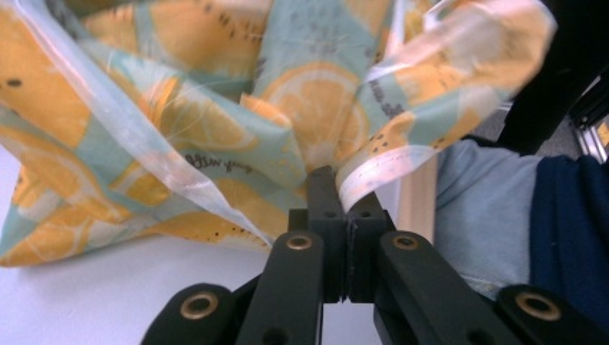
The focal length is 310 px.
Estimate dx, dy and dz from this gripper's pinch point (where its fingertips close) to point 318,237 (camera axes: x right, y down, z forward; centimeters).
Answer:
(-0.7, 0.8, -4.1)

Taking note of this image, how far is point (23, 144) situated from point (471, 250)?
0.898 ft

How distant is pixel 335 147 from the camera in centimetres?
10.7

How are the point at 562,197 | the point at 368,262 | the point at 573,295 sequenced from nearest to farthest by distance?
the point at 368,262 → the point at 573,295 → the point at 562,197

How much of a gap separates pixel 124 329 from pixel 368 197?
100 mm

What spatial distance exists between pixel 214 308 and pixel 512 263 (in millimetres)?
252

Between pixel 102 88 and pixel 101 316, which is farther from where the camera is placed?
pixel 101 316

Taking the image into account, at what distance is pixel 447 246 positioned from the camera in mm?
254

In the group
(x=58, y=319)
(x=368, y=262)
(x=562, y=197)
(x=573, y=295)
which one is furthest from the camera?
(x=562, y=197)

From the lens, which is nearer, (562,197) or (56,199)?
(56,199)

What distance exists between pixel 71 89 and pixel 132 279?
0.076 m

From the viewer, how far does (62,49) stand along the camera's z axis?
3.13 inches

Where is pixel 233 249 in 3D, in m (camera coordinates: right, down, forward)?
(-0.028, 0.030, 0.122)

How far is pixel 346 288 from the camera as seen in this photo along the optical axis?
0.083 m

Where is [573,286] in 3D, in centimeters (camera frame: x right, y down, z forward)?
(17.7, 7.5, 20.4)

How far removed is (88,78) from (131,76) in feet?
0.033

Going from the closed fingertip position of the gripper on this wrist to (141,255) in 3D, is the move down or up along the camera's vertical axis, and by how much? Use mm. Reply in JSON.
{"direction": "down", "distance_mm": 26}

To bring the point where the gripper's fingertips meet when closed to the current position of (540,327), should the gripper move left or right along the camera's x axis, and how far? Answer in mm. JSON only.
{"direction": "right", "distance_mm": 28}

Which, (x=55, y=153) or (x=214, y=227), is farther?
(x=214, y=227)

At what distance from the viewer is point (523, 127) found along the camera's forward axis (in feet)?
1.407

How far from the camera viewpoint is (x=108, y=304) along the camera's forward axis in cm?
11.7

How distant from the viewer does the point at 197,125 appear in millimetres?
92

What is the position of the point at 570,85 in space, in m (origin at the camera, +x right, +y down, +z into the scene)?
(0.319, -0.105, 0.371)

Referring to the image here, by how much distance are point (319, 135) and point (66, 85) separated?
0.073 metres

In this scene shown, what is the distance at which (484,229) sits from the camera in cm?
25.1

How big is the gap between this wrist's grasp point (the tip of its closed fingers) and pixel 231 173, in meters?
0.036

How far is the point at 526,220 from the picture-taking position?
24.5 cm
